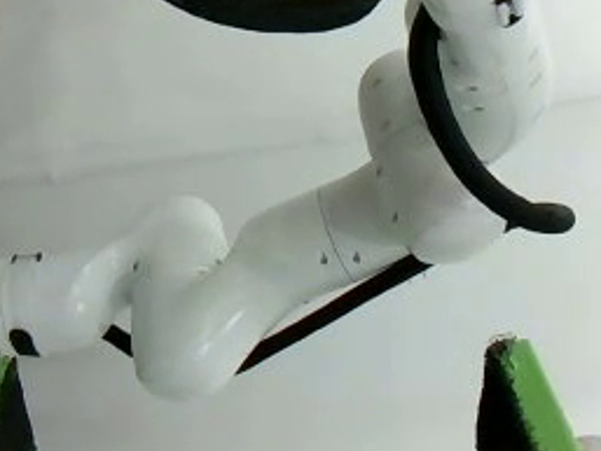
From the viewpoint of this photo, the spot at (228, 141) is 1.764 meters away.
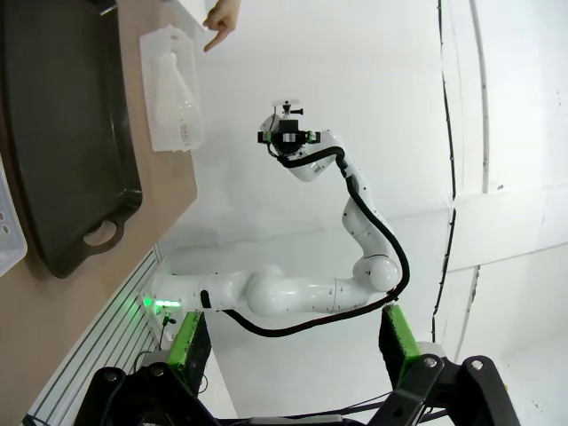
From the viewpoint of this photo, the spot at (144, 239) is 0.583 meters away.
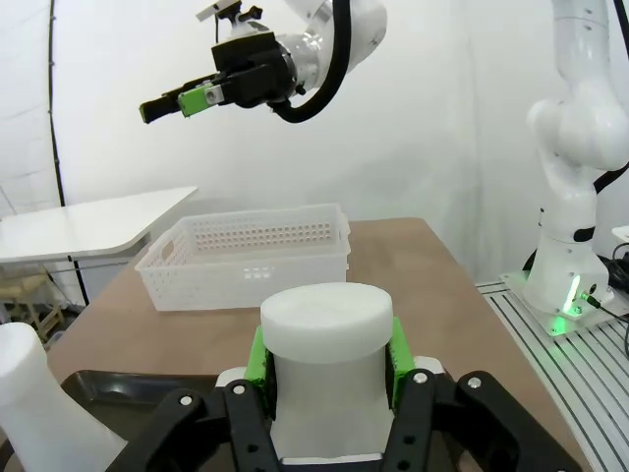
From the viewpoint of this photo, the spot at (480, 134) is 1.298 meters away.
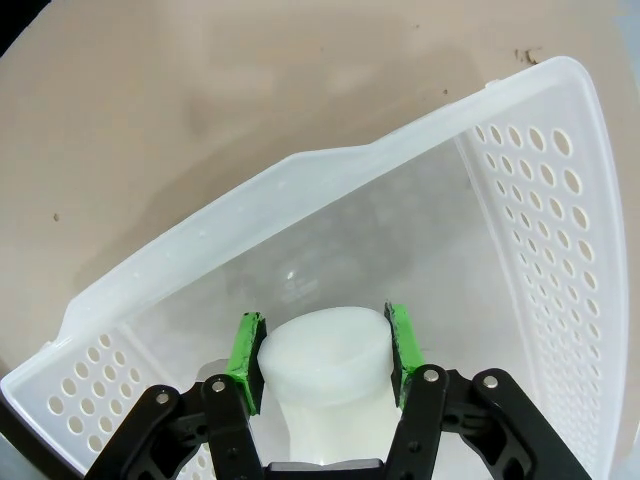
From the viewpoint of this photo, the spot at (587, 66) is 0.129 meters away.
